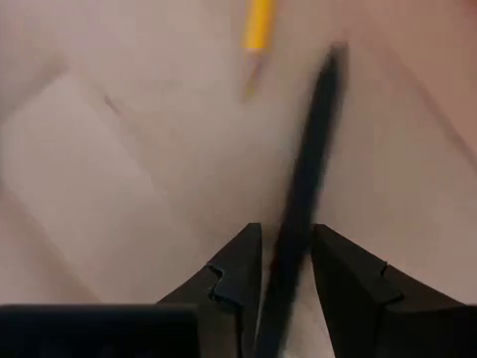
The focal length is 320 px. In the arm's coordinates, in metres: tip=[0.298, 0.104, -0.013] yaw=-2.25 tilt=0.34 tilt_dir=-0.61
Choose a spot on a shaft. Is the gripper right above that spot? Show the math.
Shaft: at (291, 229)
Spot straight below the gripper: (292, 236)
Error right in the picture ≈ 0.000 m
Error up in the picture ≈ 0.002 m
Picture right, in the arm's axes = (cos(yaw), sin(yaw)) = (cos(-2.25), sin(-2.25)) = (-0.628, -0.778)
Picture up, in the arm's axes = (-sin(yaw), cos(yaw)) = (0.778, -0.628)
Move = error right × picture right + error up × picture up = 0.000 × (-0.628, -0.778) + 0.002 × (0.778, -0.628) = (0.002, -0.001) m
New position = tip + move = (0.298, 0.104) + (0.002, -0.001) = (0.300, 0.103) m
Length of the move = √(0.002² + (-0.001)²) = 0.002 m
Lined up (within 0.02 m)? 0.002 < 0.02, so yes
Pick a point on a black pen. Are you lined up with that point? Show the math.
Black pen: at (307, 149)
Spot straight below the gripper: (292, 236)
Error right in the picture ≈ 0.005 m
Error up in the picture ≈ 0.029 m
Picture right, in the arm's axes = (cos(yaw), sin(yaw)) = (cos(-2.25), sin(-2.25)) = (-0.628, -0.778)
Picture up, in the arm's axes = (-sin(yaw), cos(yaw)) = (0.778, -0.628)
Move = error right × picture right + error up × picture up = 0.005 × (-0.628, -0.778) + 0.029 × (0.778, -0.628) = (0.019, -0.022) m
New position = tip + move = (0.298, 0.104) + (0.019, -0.022) = (0.317, 0.082) m
Length of the move = √(0.019² + (-0.022)²) = 0.029 m
Lined up (within 0.02 m)? 0.029 ≥ 0.02, so no
